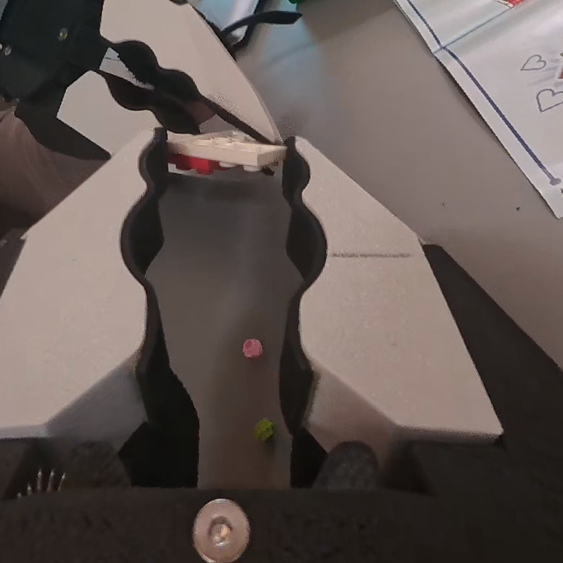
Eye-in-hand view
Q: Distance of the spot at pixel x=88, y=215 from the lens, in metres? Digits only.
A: 0.097
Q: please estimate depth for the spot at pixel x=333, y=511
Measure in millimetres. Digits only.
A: 58
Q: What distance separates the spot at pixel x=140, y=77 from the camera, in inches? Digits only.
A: 7.5
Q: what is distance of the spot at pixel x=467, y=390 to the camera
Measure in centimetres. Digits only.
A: 7.5
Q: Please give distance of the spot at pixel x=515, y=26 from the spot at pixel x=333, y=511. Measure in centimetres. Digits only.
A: 23.4
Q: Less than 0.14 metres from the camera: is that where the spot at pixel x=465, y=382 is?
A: Yes.
